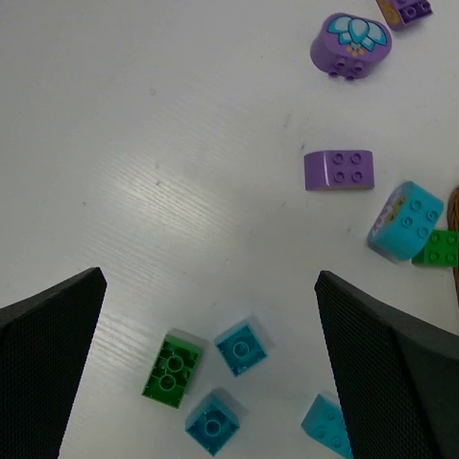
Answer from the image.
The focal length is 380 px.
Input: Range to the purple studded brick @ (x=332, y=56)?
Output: approximately 319 mm
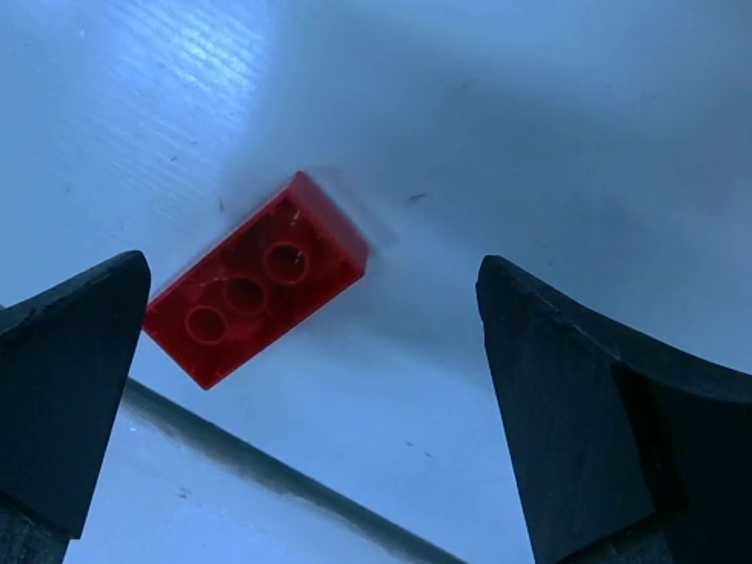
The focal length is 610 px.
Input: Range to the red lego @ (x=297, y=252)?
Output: approximately 172 mm
